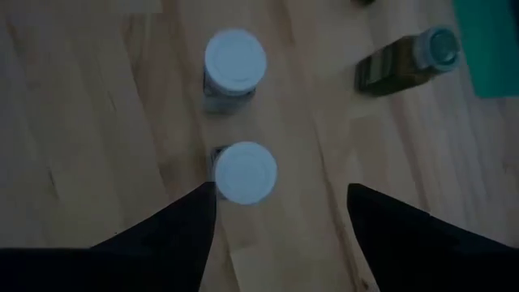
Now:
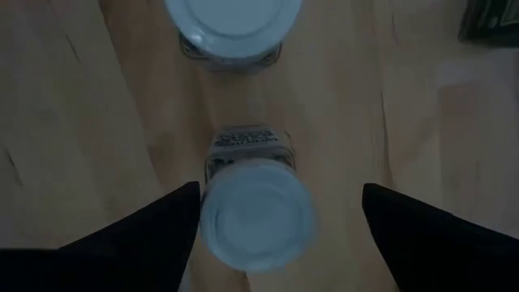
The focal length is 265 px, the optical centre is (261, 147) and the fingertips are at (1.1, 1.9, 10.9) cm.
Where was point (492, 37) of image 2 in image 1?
[372, 89]
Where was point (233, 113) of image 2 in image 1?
[220, 140]
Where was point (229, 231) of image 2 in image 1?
[228, 177]
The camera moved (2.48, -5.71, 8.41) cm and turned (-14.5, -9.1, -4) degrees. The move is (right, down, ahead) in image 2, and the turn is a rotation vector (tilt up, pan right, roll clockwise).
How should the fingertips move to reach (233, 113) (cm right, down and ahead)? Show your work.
In image 1: (220, 140)
Lens distortion: small
Corrected for the turn = (220, 140) rotated by (14.5, 9.1, 4) degrees = (265, 70)
Disparity in y = 70 - 113 = -43 px
Pixels from centre = 70 - 147 = -77 px
Depth = (focal length * move down - pixels from centre * move ahead) / disparity = (265 * (-5.71) - (-77) * 8.41) / (-43) = (-1513.15 - (-647.57)) / (-43) = -865.58 / (-43) = 20.1 cm
Right of the camera = (x - centre x) * depth / focal length = (233 - 261) * 20.1 / 265 = -2.1 cm
Down from the camera = (y - centre y) * depth / focal length = (113 - 147) * 20.1 / 265 = -2.6 cm
From the fingertips = (right, down, depth) - fingertips = (-2.1, -2.6, 20.1) - (1.1, 1.9, 10.9) = (-3.2, -4.5, 9.2) cm
Between the fingers? no
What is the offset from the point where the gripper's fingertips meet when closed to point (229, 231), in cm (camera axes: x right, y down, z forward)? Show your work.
In image 1: (228, 177)
Lens distortion: small
Corrected for the turn = (228, 177) rotated by (14.5, 9.1, 4) degrees = (271, 109)
Disparity in y = 109 - 231 = -122 px
Pixels from centre = 109 - 147 = -38 px
Depth = (focal length * move down - pixels from centre * move ahead) / disparity = (265 * (-5.71) - (-38) * 8.41) / (-122) = (-1513.15 - (-319.58)) / (-122) = -1193.57 / (-122) = 9.8 cm
Right of the camera = (x - centre x) * depth / focal length = (229 - 261) * 9.8 / 265 = -1.2 cm
Down from the camera = (y - centre y) * depth / focal length = (231 - 147) * 9.8 / 265 = 3.1 cm
From the fingertips = (right, down, depth) - fingertips = (-1.2, 3.1, 9.8) - (1.1, 1.9, 10.9) = (-2.3, 1.2, -1.1) cm
Between the fingers? maybe
